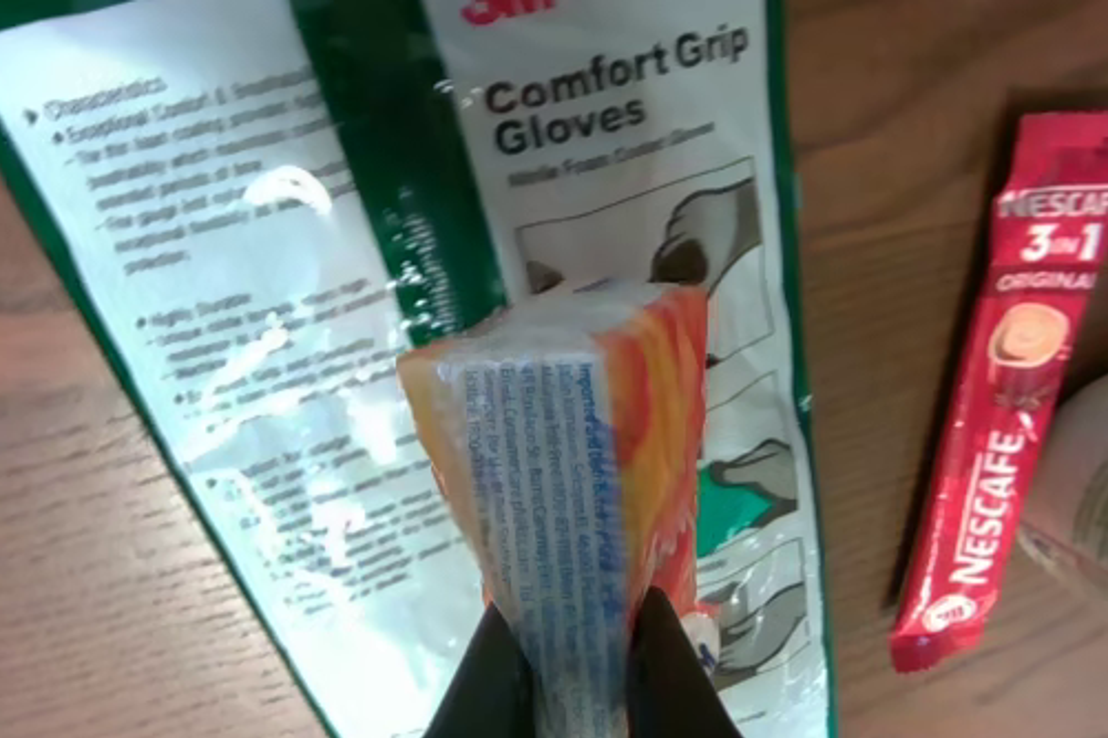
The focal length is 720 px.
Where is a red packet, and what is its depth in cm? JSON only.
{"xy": [1056, 208], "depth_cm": 16.0}
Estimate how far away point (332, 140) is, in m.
0.13
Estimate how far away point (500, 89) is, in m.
0.13
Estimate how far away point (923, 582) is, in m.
0.20
